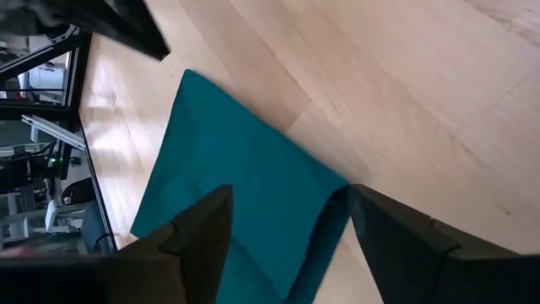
Is the towel at [245, 203] in excess of 40 cm from the lens? Nope.
Relative to the camera, is point [515, 129] nearer than point [116, 75]? Yep.
Determine whether point [380, 259] is positioned farther from the camera than point [239, 289]. Nope.
What is the distance between the camera and point [386, 22]? 16 cm.
Tell me the distance from the camera to point [181, 237]. 6 cm.
Looking at this photo, what's the depth of point [72, 242]? 213 cm.
What is the Euclidean distance between the towel at [245, 203] and point [515, 129]? 19 cm.
